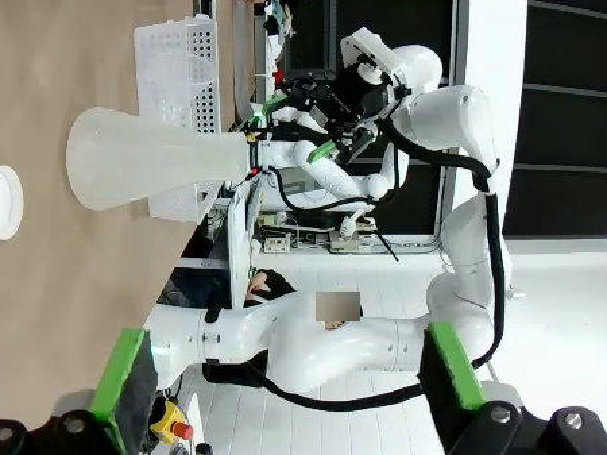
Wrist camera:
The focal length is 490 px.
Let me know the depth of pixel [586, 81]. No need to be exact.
The depth is 4.22 m.

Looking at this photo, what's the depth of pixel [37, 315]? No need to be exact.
The depth is 0.37 m.

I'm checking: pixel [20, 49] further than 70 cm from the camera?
Nope.

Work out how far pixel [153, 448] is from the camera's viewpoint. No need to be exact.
That's 1.01 m.

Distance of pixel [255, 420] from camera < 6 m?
Yep.

